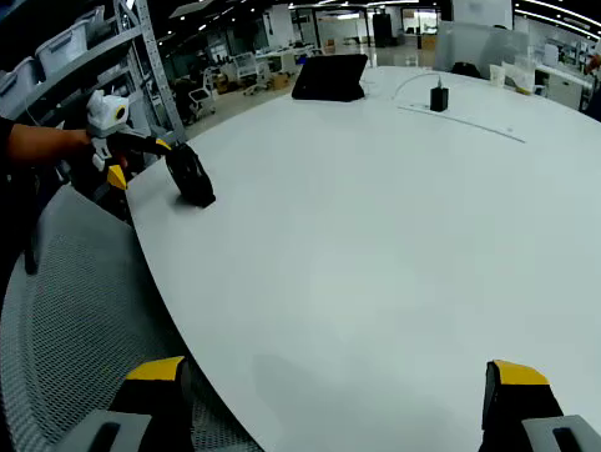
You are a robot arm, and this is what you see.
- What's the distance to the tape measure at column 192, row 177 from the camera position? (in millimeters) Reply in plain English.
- It's about 370 mm away.
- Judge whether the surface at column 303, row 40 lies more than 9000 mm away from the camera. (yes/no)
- no
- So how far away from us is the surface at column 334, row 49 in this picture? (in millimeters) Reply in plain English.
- Maybe 4570 mm.
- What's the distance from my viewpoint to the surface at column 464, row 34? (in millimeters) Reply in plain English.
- Looks like 805 mm.
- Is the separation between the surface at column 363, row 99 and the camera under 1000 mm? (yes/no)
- yes
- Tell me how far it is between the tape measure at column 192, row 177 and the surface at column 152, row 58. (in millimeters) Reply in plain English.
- Just about 1033 mm.
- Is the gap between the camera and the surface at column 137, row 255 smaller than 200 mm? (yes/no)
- no
